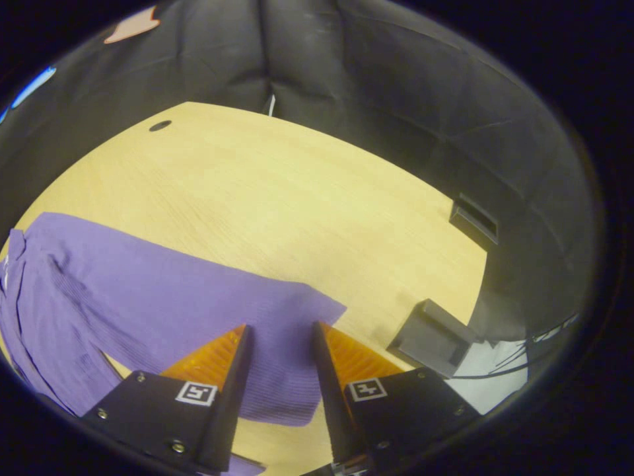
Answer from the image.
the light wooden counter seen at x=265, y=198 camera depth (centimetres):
20.3
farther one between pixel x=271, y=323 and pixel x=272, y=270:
pixel x=272, y=270
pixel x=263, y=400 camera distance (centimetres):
10.1
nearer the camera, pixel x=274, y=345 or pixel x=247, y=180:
pixel x=274, y=345
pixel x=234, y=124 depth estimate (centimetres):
28.5
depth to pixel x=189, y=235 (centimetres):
16.7
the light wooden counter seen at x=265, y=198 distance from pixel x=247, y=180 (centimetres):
3.7
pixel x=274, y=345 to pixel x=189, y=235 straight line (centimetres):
13.1
